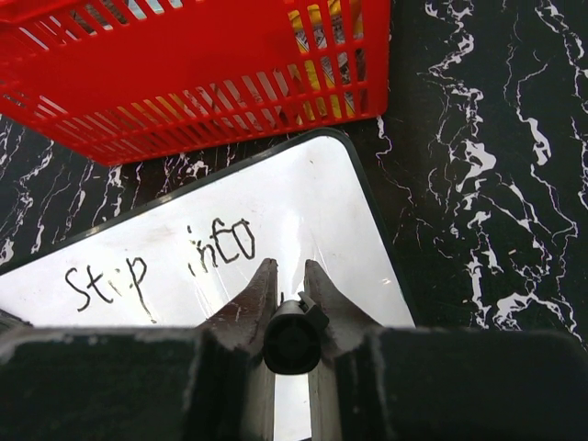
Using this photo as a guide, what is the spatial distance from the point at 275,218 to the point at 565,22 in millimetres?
380

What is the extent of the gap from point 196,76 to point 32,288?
0.716 ft

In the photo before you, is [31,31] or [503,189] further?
[503,189]

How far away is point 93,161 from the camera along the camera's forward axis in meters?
0.51

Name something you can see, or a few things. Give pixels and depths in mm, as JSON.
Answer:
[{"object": "black marker", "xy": [293, 339], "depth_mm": 89}]

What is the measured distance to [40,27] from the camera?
0.882 ft

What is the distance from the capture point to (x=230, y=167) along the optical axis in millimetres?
235

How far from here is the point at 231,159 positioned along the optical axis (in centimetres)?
43.5

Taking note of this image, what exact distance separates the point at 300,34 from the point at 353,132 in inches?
5.25

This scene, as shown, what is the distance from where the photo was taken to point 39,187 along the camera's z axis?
526mm

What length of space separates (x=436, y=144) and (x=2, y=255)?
578mm

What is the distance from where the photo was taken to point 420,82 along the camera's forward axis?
1.296 feet

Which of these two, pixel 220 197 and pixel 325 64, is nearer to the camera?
pixel 220 197

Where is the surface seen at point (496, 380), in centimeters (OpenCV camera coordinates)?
(1.8, 1.4, 3.2)

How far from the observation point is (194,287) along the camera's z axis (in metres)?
0.25

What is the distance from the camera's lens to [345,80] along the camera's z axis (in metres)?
0.34

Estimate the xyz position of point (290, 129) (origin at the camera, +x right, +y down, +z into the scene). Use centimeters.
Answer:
(-0.8, -10.7, 40.2)

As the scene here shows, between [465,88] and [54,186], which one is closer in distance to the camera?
[465,88]
